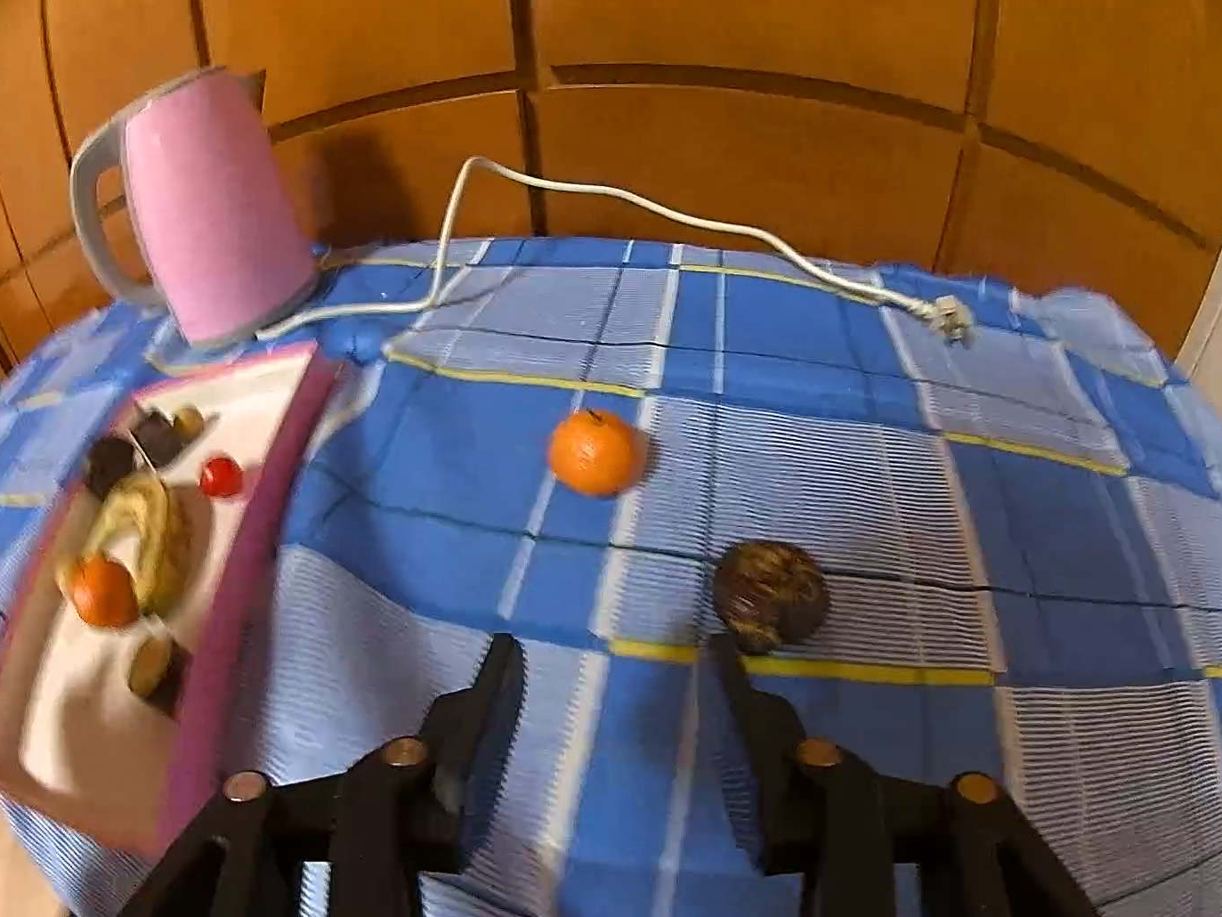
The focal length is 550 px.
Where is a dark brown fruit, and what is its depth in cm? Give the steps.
Pixel: (769, 595)
Opposite edges: (752, 541), (786, 645)
Span in pixels = √((786 − 752)² + (645 − 541)²) = 109 px
Actual span ≈ 4.1 cm
Distance = focal length × actual span ÷ span in pixels = 550 × 4.1 ÷ 109 = 20.7 cm
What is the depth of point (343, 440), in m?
0.270
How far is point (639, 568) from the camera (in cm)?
22.9
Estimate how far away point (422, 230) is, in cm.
48.4
